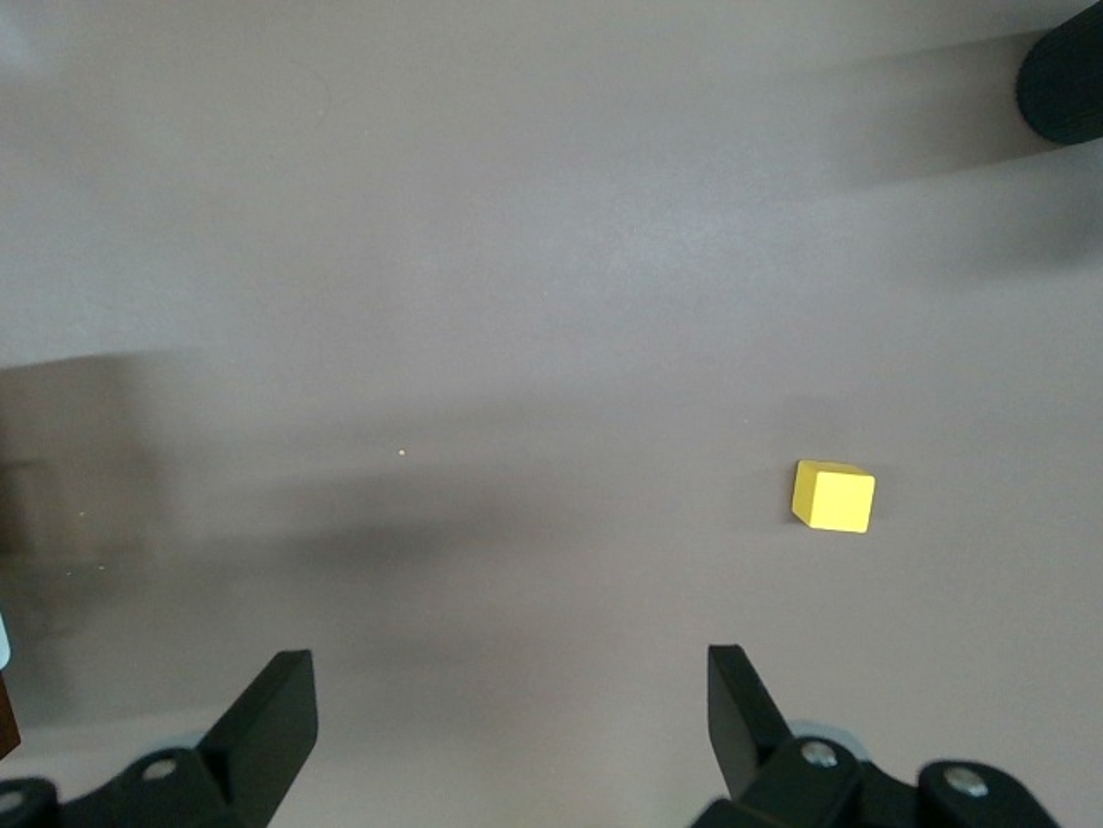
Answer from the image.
Prompt: is the yellow block located at (833, 492) thinner than 2.7 centimeters across
Return a boolean.
Response: false

Prompt: Where along the depth axis is the yellow block located at (833, 492), counting from the camera? Tell me briefly.
Response: The z-distance from the camera to the yellow block located at (833, 492) is 55.8 centimeters.

